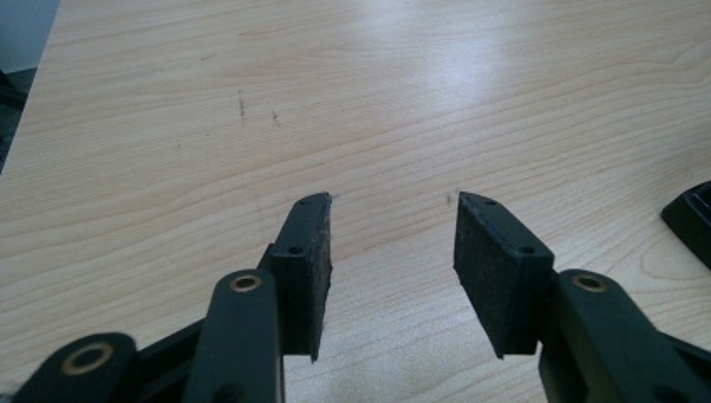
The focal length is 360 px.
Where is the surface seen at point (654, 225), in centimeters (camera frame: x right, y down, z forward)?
(15.1, 1.3, 18.1)

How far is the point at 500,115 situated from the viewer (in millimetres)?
235

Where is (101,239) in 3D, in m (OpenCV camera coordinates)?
(-0.133, 0.021, 0.189)

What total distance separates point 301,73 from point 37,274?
198 millimetres

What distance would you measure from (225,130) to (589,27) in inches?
11.66

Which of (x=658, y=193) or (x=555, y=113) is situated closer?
(x=658, y=193)

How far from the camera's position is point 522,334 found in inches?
3.03

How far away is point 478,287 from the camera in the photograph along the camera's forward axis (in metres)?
0.091

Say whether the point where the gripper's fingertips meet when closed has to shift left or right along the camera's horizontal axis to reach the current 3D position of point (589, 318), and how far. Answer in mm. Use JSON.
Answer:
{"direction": "right", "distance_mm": 28}

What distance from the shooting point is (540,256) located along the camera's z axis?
7.1 cm

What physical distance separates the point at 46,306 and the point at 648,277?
0.279 metres

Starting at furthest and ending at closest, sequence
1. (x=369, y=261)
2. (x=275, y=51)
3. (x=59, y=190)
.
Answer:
(x=275, y=51)
(x=59, y=190)
(x=369, y=261)

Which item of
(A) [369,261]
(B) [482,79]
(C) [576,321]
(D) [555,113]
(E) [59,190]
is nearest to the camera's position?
(C) [576,321]

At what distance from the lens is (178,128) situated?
0.783 feet

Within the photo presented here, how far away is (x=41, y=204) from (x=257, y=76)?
6.13 inches

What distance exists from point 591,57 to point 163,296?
32.1 cm

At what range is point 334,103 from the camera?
24.8cm

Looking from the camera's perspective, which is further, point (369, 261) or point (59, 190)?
point (59, 190)

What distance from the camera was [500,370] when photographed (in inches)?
5.69

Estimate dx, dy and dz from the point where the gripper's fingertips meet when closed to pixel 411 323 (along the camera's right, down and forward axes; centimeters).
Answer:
(1.4, 4.7, 4.5)

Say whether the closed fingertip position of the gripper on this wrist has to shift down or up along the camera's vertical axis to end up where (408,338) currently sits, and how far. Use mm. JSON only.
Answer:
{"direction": "down", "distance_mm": 52}

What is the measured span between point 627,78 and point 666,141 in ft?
0.206

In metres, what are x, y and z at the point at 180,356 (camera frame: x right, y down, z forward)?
(-0.031, 0.028, 0.065)

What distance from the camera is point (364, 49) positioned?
0.936 ft

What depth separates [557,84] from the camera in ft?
0.823

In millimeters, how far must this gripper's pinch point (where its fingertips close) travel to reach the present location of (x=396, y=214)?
80

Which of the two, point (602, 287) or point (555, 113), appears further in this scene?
point (555, 113)
